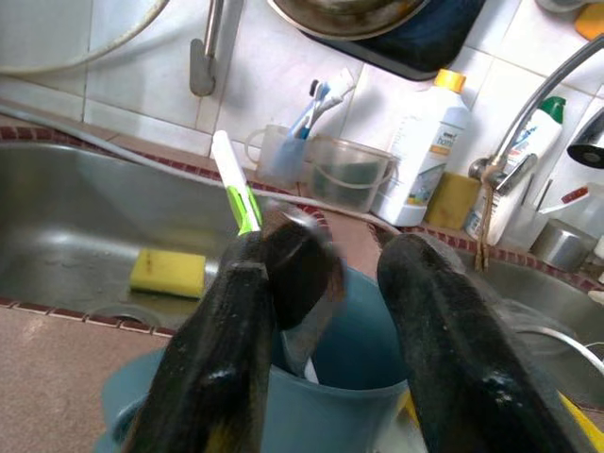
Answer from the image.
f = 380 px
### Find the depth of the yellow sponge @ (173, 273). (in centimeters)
51.8

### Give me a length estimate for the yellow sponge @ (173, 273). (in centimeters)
9.4

